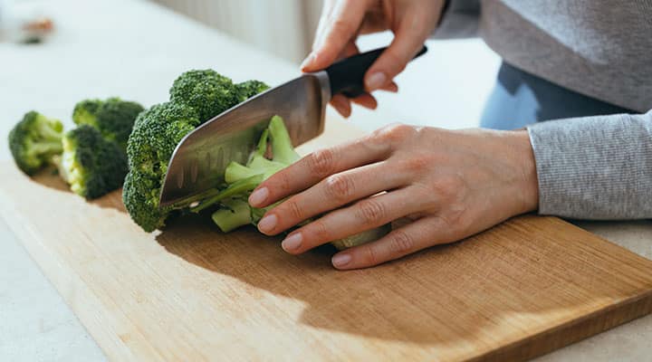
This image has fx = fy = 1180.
Please work out how wide the knife is. I need it in centimetres. Answer in JSON.
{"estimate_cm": 5.9}

Depth reading at the knife (centimetres)? Answer in JSON.
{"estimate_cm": 107.5}

Please, the length of the knife (centimetres)? Answer in JSON.
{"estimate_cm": 27.0}

